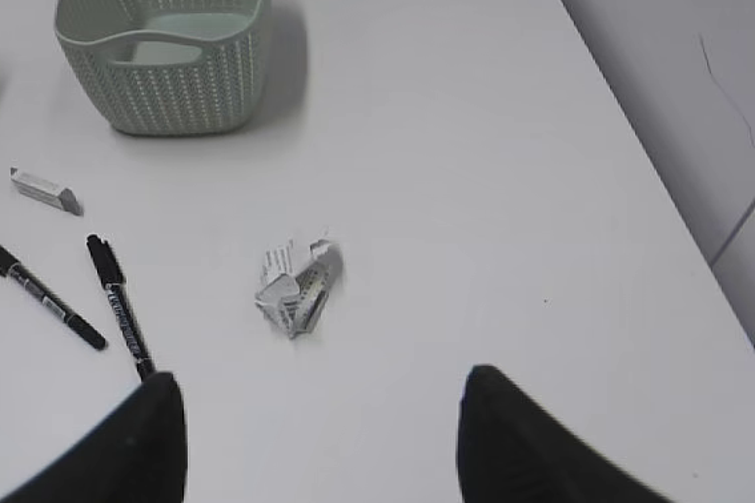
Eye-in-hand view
### gripper has to go right for the waste paper at (x=297, y=288)? Answer in JSON.
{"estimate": false}

### What's the distance to the waste paper at (x=297, y=288) from the camera position in centimeters? Roughly is fine. Answer in JSON.
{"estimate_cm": 40}

